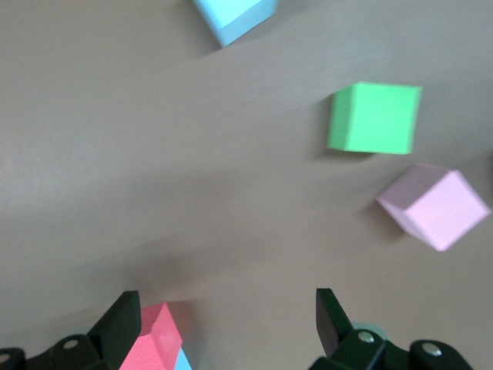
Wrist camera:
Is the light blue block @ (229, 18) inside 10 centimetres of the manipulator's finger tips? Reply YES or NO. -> NO
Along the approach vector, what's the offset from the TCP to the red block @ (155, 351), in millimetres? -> Roughly 134 millimetres
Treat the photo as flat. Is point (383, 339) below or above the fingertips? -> Below
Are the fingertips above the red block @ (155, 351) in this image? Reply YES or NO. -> YES
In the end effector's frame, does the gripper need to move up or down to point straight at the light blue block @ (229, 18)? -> Up
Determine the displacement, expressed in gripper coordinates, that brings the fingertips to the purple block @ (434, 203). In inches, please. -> Right: 7.6 inches, up: 1.1 inches and forward: 5.0 inches
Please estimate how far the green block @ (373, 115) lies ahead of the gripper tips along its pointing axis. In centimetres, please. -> Roughly 12.4 centimetres
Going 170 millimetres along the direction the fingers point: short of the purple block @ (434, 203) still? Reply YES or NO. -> NO
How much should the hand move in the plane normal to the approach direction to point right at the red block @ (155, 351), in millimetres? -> Left: 86 millimetres and down: 130 millimetres
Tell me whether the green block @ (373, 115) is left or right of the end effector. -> Right
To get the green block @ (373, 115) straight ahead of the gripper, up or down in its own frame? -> Up
